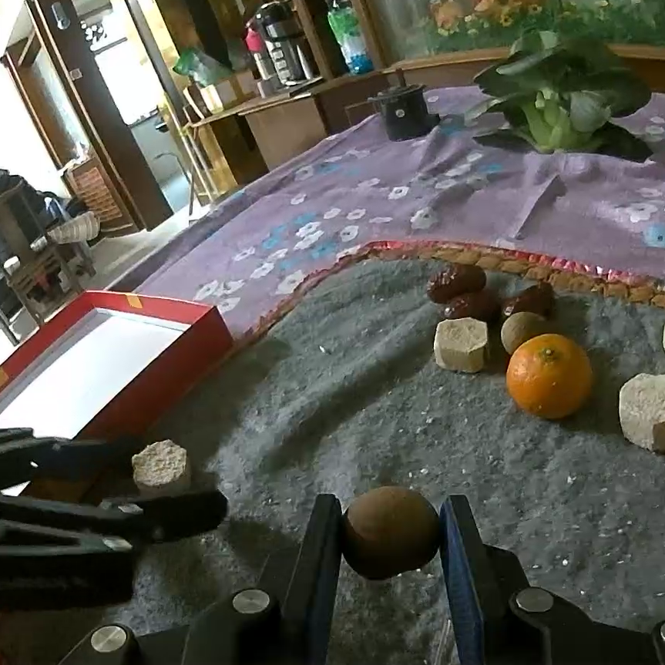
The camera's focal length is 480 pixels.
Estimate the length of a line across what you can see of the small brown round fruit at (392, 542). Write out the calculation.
Actual span ≈ 2.1 cm
Endpoints: (374, 489), (403, 571)
Span in the image = √((403 - 374)² + (571 - 489)²) = 87 px
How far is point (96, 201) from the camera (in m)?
3.505
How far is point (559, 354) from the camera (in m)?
0.171
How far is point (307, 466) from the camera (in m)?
0.201
